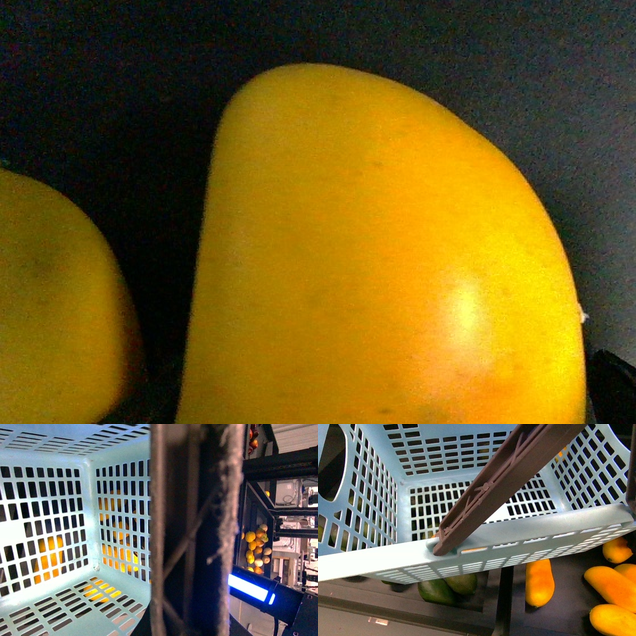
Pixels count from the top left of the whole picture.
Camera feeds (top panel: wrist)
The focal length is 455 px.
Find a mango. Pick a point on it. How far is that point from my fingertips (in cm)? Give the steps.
Where the fingertips would meet: pixel (399, 364), depth ≈ 10.0 cm
Mango: pixel (376, 314), depth ≈ 5.9 cm
Ahead = object depth - fingertip depth = 5.9 - 10.0 = -4.1 cm
Right of the fingertips ≈ -0.6 cm
Down from the fingertips ≈ -1.6 cm
Total distance = √(ahead² + right² + down²) = √((-4.1)² + (-0.6)² + (-1.6)²) = 4.4 cm
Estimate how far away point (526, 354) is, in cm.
6.4
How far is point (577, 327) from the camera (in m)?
0.074
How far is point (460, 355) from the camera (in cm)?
6.0
